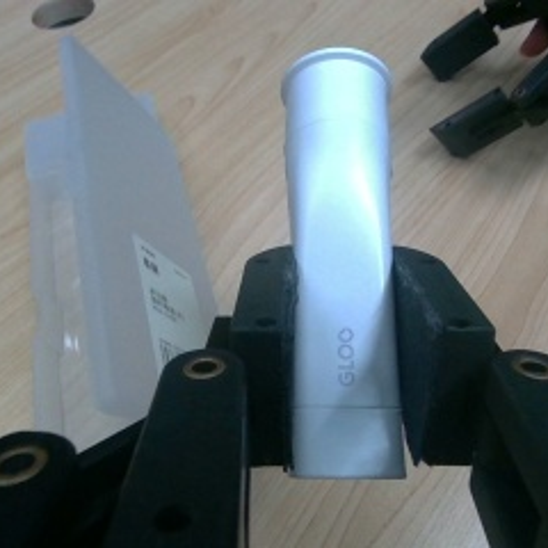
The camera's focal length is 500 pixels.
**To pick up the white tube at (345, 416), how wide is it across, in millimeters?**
Probably around 19 mm.

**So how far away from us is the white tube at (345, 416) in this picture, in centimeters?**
I'd estimate 9.0 cm.

